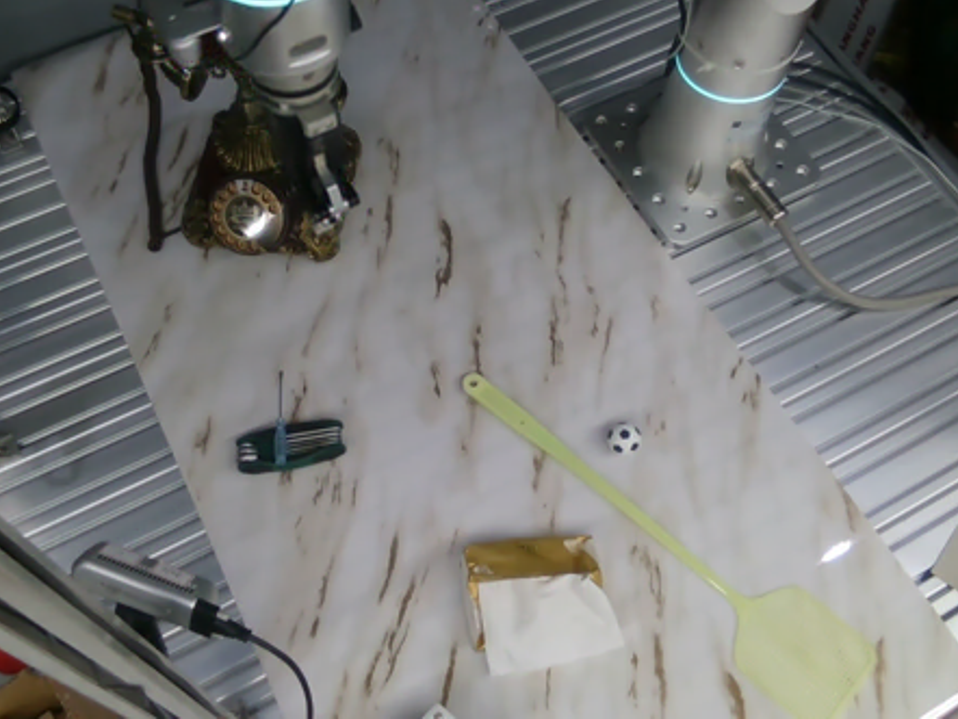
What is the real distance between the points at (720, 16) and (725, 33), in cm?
1.9
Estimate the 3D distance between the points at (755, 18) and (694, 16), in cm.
7.7
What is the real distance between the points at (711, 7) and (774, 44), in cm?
7.5
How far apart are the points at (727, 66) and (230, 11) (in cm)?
56.1
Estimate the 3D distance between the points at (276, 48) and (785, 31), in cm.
54.8
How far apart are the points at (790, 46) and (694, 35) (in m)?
0.098
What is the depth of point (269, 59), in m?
0.720
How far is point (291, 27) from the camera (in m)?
0.695
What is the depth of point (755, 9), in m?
0.972
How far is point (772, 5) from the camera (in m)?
0.963
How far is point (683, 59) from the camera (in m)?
1.089
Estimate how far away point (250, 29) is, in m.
0.698
